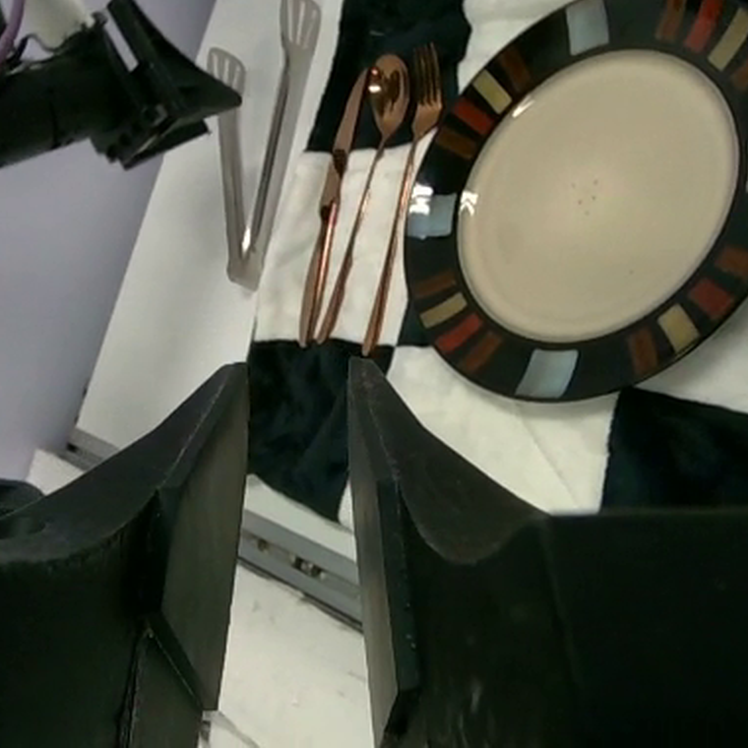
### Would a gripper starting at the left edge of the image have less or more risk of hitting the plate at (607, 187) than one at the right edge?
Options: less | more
less

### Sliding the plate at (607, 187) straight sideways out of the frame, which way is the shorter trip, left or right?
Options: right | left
right

